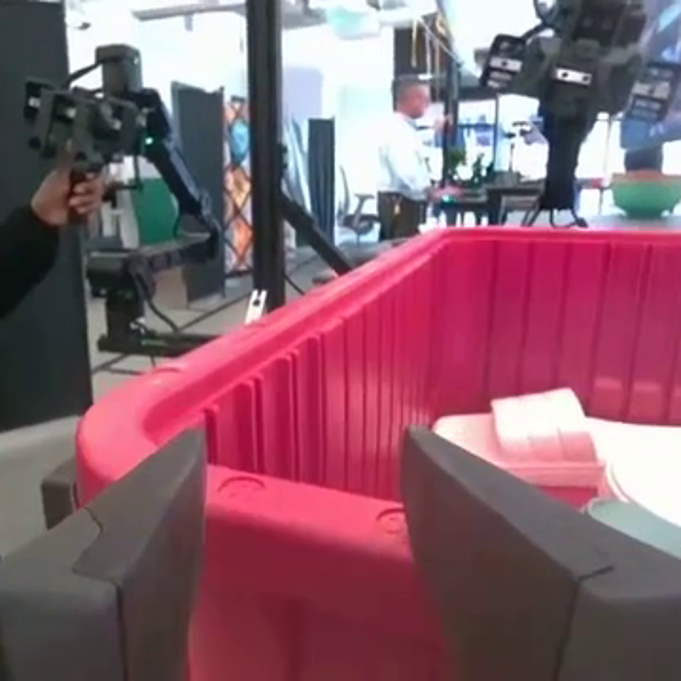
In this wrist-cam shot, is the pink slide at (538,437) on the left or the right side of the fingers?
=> right
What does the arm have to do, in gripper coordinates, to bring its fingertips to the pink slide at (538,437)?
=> right by 21.4 centimeters, down by 18.6 centimeters, forward by 33.6 centimeters
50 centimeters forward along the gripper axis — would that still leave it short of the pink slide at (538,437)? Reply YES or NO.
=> NO
